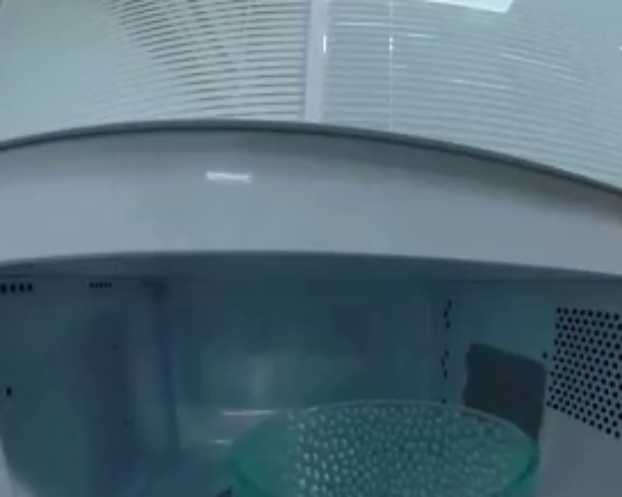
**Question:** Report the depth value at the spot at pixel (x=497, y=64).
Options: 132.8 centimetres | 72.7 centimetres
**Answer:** 72.7 centimetres

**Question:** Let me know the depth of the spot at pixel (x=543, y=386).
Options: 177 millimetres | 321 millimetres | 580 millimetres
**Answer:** 177 millimetres

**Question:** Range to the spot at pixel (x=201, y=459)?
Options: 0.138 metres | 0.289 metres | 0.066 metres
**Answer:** 0.289 metres

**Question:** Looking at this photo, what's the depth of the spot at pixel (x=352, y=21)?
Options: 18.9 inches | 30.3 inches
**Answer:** 30.3 inches

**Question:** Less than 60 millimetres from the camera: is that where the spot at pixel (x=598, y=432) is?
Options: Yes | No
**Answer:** No

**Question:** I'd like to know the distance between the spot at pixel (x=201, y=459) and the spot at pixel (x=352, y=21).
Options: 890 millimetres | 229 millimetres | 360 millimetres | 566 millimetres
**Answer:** 890 millimetres

